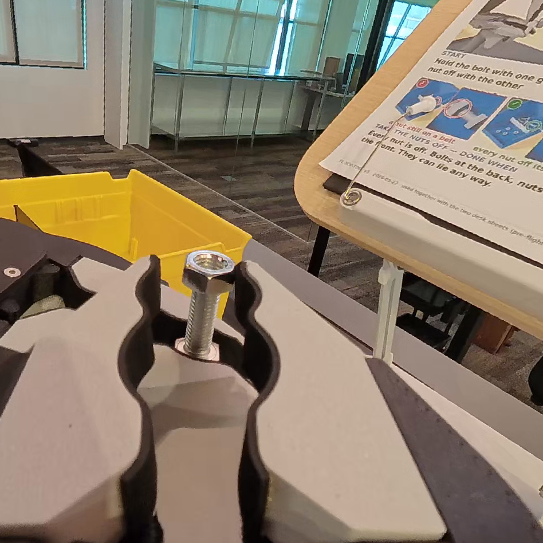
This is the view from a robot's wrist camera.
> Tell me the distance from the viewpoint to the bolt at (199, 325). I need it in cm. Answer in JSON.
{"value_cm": 15.5}
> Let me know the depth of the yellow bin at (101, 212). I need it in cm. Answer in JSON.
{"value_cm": 51.7}
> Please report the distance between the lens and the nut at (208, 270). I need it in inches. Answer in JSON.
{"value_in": 5.7}
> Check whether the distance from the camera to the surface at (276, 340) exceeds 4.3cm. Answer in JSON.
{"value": true}
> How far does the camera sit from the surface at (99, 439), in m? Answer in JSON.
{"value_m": 0.070}
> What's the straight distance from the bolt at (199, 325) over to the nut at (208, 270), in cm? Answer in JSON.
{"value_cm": 2.2}
